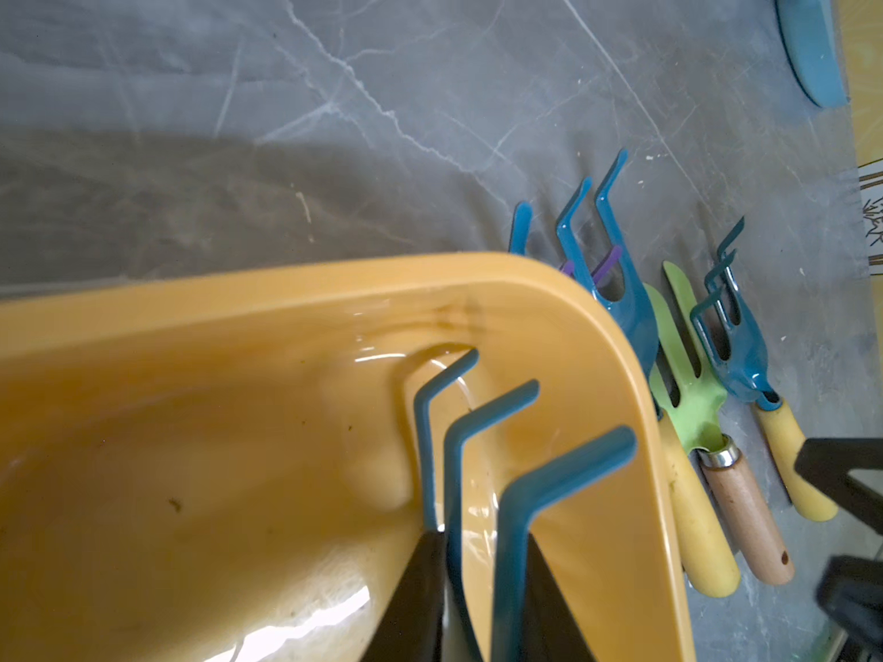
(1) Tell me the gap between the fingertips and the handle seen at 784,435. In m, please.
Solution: ~0.272 m
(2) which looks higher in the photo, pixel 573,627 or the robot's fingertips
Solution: the robot's fingertips
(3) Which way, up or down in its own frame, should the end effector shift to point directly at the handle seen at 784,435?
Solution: down
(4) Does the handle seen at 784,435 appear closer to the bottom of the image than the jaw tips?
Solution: no
